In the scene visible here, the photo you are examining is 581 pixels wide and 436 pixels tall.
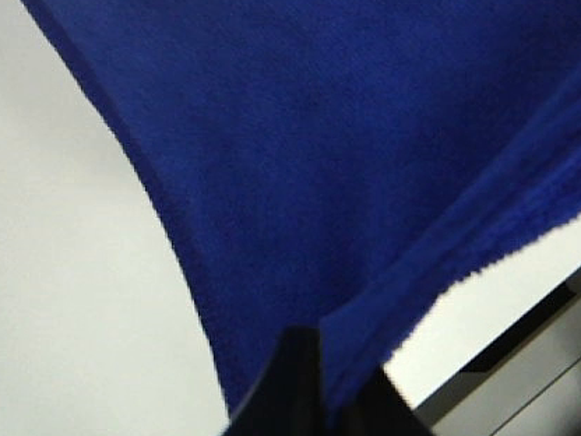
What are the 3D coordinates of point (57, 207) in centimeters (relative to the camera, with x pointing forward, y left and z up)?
(30.6, 10.1, 0.5)

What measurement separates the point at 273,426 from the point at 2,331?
0.260 metres

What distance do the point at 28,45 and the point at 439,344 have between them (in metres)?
0.252

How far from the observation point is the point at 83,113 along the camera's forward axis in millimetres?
299

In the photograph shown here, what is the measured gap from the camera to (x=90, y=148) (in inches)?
11.92

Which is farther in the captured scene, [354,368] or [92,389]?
[92,389]

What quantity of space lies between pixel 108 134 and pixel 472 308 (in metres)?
0.211

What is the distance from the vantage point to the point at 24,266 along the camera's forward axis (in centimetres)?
30.8

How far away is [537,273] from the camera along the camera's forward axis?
0.377 meters

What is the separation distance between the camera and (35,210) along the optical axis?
0.999ft

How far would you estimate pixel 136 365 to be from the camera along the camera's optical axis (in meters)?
0.323

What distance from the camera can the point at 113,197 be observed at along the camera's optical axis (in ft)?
1.010

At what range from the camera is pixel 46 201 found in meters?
0.304

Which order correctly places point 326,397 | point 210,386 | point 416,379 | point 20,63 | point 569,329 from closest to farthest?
point 326,397, point 20,63, point 210,386, point 416,379, point 569,329

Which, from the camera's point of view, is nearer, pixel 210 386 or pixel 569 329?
pixel 210 386

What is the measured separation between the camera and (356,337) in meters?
0.107

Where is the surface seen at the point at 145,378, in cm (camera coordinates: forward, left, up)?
(32.5, 6.7, -7.4)

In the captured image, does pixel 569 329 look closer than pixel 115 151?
No

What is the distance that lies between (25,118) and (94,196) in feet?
0.141

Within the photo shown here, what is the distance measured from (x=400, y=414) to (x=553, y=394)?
1.709 feet

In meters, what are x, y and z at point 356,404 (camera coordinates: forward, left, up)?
(0.091, -0.009, -0.024)

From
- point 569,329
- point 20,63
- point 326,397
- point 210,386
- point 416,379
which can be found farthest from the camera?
point 569,329

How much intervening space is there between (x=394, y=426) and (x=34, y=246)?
0.255m
